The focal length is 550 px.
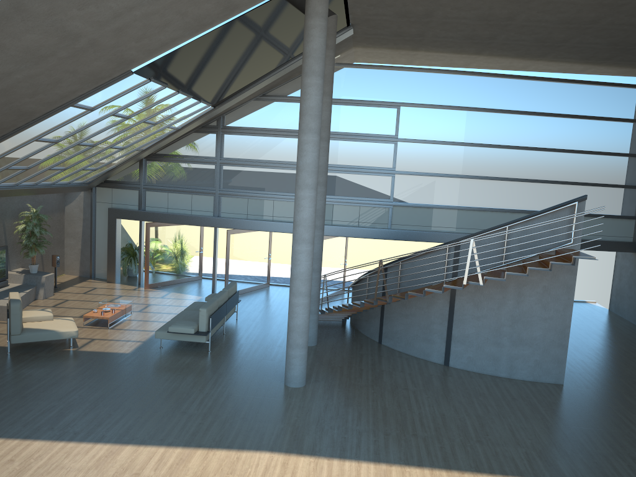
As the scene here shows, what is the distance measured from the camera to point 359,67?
15.0m

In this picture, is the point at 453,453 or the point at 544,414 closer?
the point at 453,453

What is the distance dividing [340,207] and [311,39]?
708cm

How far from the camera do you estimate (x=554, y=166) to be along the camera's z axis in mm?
15663

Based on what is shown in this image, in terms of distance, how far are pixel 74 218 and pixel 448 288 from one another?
12383 mm

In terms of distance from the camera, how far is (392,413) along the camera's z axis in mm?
8822

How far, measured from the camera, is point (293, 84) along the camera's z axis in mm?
15254

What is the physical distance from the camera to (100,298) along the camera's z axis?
48.8ft

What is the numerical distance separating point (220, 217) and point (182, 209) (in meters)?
1.28

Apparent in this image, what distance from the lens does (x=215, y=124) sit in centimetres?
1570

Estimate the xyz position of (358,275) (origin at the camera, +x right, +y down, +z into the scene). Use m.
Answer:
(1.47, 1.36, 20.26)

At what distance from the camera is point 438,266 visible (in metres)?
11.2

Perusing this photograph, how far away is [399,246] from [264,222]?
50.0 ft

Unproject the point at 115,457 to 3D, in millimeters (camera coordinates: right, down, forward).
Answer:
(-2585, 2800, 7043)

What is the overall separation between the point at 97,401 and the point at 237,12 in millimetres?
6556

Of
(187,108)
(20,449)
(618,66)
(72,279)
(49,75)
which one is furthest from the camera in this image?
(72,279)

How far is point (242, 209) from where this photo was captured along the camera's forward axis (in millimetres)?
15846

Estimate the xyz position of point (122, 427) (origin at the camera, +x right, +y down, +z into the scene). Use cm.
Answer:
(-278, 269, 785)

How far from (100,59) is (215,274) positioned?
876 cm

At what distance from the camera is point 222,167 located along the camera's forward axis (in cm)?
1581

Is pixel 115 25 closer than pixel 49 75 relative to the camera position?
Yes

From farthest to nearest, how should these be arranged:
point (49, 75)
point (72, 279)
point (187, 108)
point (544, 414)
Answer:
point (72, 279) > point (187, 108) > point (544, 414) > point (49, 75)

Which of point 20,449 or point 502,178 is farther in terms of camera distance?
point 502,178
